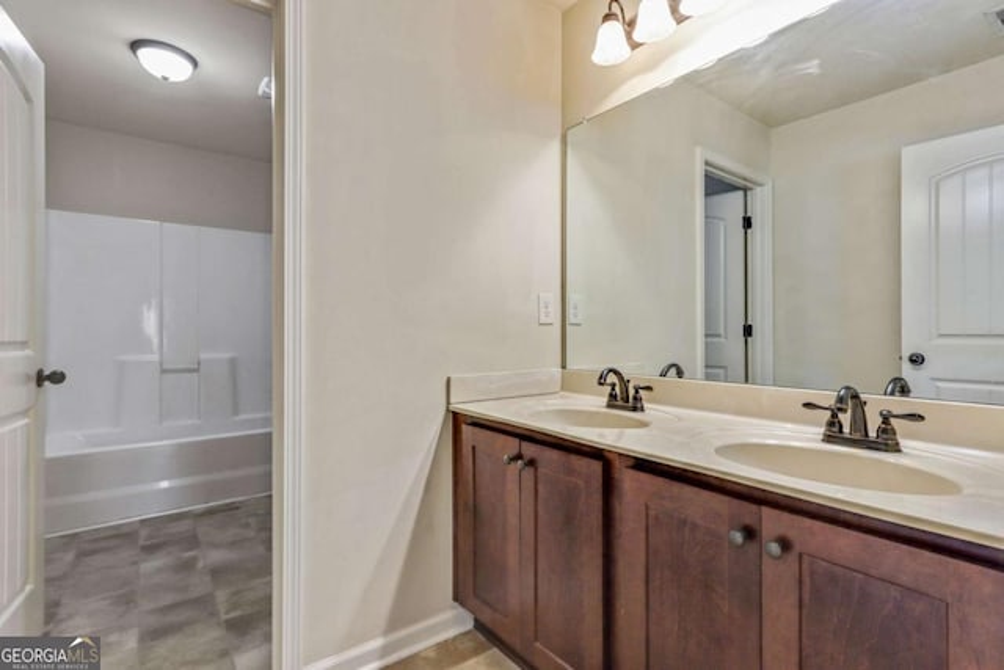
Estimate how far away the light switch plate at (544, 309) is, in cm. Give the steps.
Endpoints: (545, 293), (546, 325)
Physical size ≈ 13.1 cm
Size in pixels = √((546 - 545)² + (325 - 293)²) = 32 px
Focal length ≈ 460 px
Distance from the camera = focal length · physical size / size in pixels = 460 · 13.1 / 32 = 188.3 cm
